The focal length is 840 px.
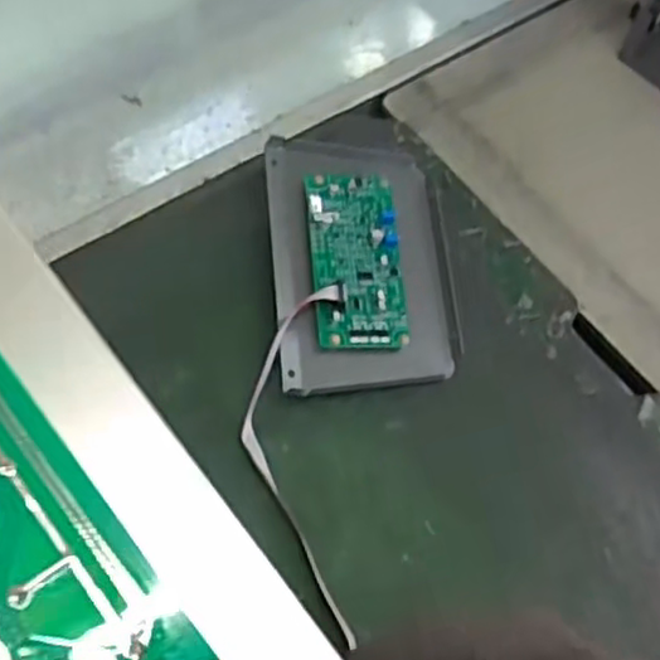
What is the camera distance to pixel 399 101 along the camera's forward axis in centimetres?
75.2

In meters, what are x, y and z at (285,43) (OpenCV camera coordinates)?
(-0.041, -0.264, 0.784)

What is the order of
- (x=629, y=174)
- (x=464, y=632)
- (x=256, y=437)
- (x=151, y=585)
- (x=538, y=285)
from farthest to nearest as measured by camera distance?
(x=629, y=174) → (x=538, y=285) → (x=256, y=437) → (x=464, y=632) → (x=151, y=585)

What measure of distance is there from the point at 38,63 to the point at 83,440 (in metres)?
0.607

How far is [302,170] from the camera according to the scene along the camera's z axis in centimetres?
65.2

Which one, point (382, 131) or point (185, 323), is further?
point (382, 131)

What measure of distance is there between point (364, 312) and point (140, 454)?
362 millimetres

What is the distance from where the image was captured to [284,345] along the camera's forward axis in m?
0.586

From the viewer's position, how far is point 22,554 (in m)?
0.231

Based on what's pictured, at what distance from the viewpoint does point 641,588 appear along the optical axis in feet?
1.782

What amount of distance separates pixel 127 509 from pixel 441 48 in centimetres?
64.1

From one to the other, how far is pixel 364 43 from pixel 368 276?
280 millimetres

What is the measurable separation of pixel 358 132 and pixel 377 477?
0.301 m

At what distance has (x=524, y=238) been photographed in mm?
697

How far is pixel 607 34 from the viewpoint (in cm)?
80.5

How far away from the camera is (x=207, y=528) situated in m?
0.249

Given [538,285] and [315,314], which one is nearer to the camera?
[315,314]

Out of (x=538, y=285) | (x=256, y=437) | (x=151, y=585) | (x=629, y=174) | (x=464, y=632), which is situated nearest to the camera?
(x=151, y=585)

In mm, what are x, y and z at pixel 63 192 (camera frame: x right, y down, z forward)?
(-214, -111, 680)

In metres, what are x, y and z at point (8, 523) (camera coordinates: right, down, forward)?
(-0.090, 0.054, 0.234)

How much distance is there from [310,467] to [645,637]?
238 mm

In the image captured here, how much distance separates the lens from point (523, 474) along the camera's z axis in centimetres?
57.7

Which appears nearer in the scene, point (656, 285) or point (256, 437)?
point (256, 437)
